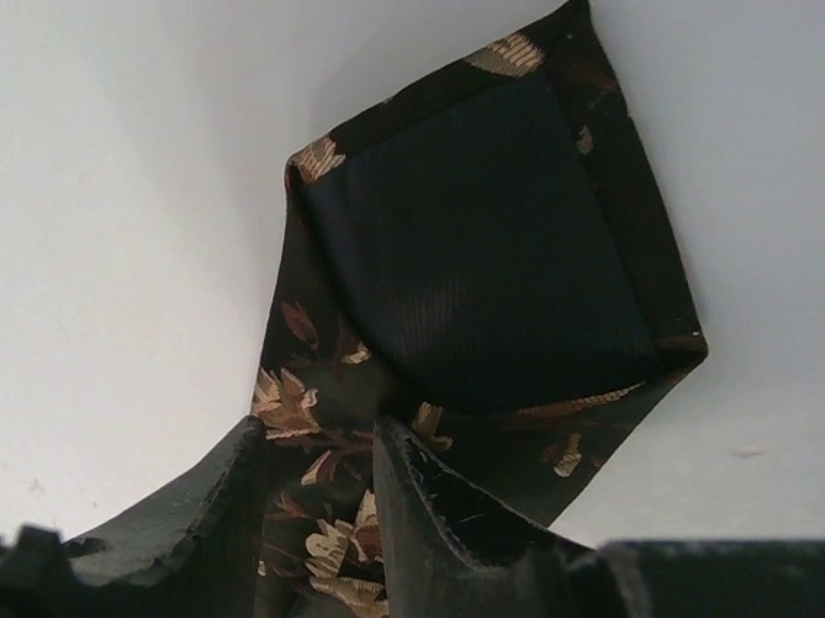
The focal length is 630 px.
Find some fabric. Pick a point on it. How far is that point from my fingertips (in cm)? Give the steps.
Where the fingertips would meet: pixel (318, 426), depth ≈ 14.9 cm
Fabric: pixel (481, 317), depth ≈ 11.7 cm
Ahead = object depth − fingertip depth = 11.7 − 14.9 = -3.2 cm
Right of the fingertips ≈ 3.1 cm
Down from the fingertips ≈ -2.4 cm
Total distance = √(ahead² + right² + down²) = √((-3.2)² + 3.1² + (-2.4)²) = 5.1 cm
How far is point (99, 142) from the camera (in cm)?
16.4
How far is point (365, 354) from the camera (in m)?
0.133
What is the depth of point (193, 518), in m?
0.085
